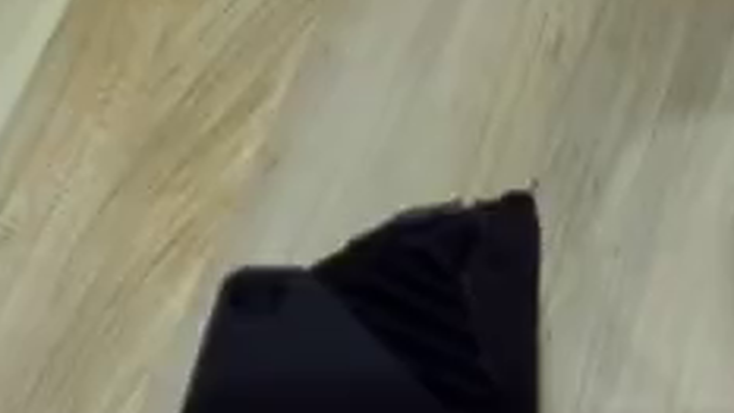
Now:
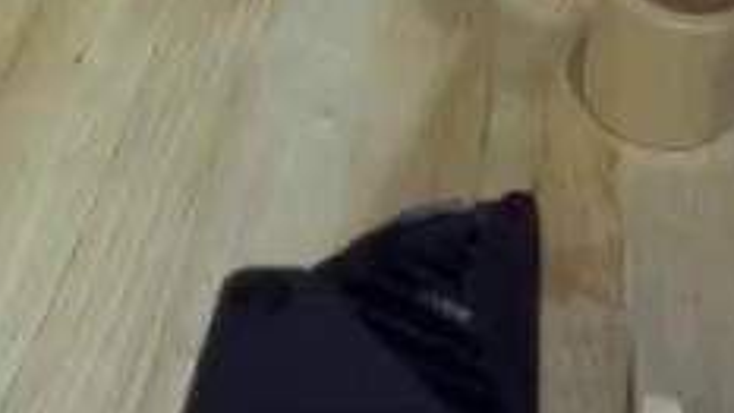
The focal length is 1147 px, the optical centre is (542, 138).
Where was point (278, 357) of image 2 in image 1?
on the gripper
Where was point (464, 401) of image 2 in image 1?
on the gripper
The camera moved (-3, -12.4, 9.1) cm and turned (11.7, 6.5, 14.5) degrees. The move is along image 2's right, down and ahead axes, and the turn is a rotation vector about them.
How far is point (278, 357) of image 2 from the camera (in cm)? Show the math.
Match in image 1: it moves with the camera, so can't triangulate
Depth ~ 12.9 cm
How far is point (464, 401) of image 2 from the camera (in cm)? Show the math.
Match in image 1: it moves with the camera, so can't triangulate
Depth ~ 12.8 cm
